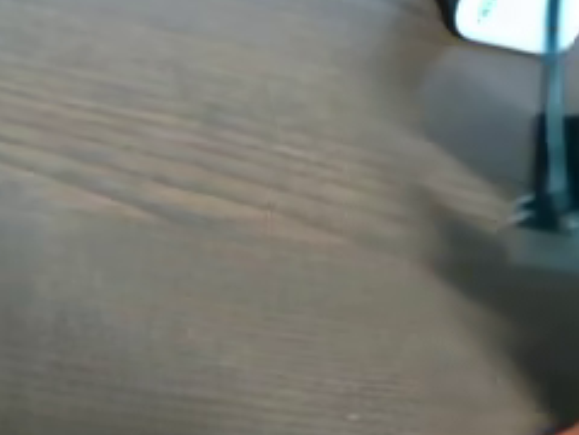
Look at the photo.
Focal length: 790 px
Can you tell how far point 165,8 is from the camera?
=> Around 17.2in.
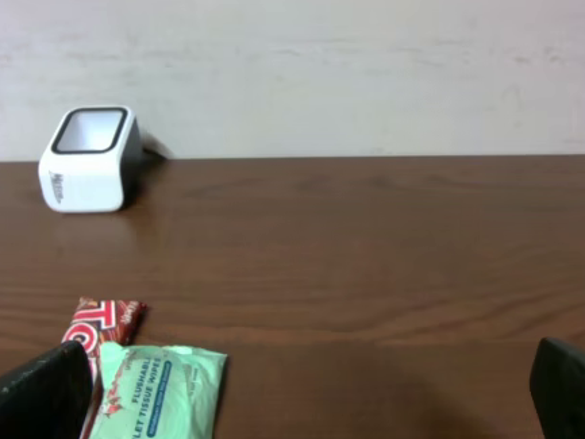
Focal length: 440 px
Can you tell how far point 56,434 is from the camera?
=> Around 3.2in.
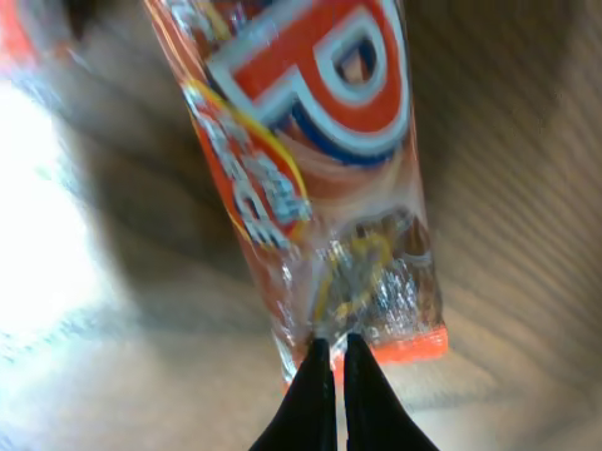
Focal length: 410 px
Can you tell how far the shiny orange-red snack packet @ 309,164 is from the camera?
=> Around 3.0in.
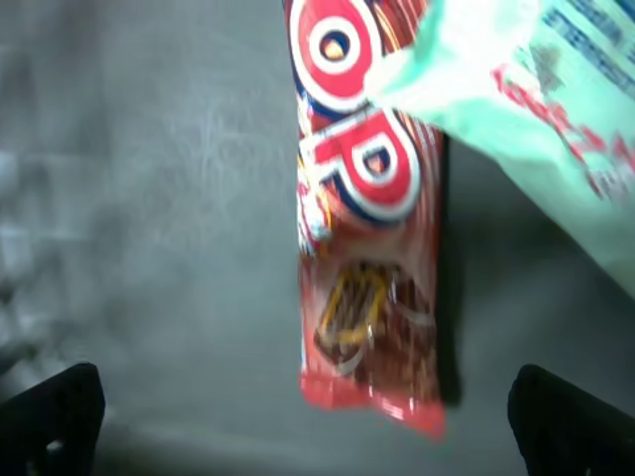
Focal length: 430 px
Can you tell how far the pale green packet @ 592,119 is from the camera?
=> Around 3.9in.
